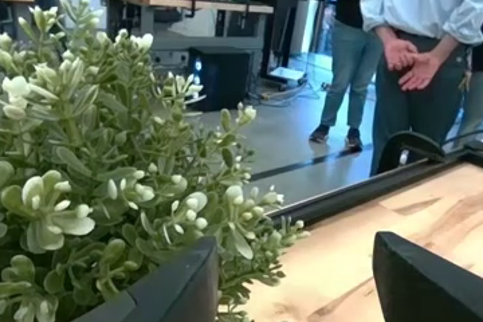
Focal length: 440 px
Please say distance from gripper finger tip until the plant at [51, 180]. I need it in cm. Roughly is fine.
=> 6
